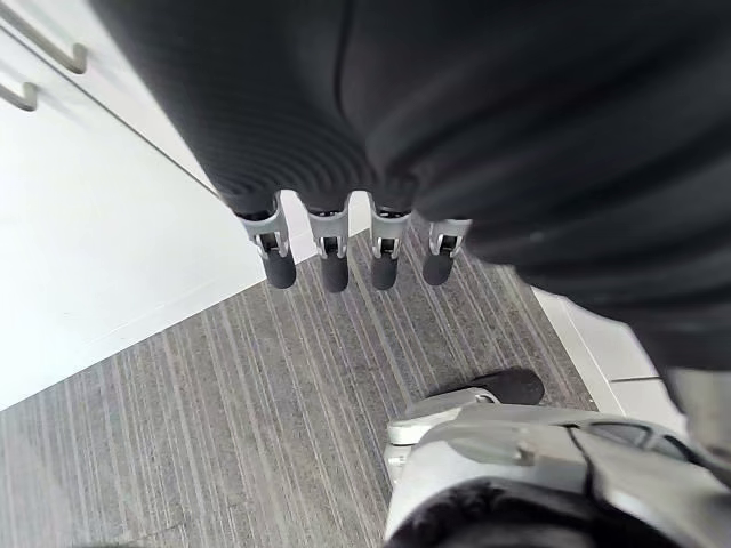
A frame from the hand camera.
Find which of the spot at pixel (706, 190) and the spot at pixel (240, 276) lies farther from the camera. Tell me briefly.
The spot at pixel (240, 276) is the more distant one.
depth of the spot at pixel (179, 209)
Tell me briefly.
Depth: 42.5 cm.
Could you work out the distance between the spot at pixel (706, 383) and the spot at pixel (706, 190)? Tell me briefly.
They're about 5.7 cm apart.
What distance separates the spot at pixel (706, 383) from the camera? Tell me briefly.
About 8.4 cm.
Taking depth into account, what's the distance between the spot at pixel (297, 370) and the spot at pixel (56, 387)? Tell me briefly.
Approximately 56.2 cm.
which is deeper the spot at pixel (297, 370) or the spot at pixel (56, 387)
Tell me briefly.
The farther one is the spot at pixel (56, 387).
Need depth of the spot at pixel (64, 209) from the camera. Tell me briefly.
I'd say 36.8 cm.
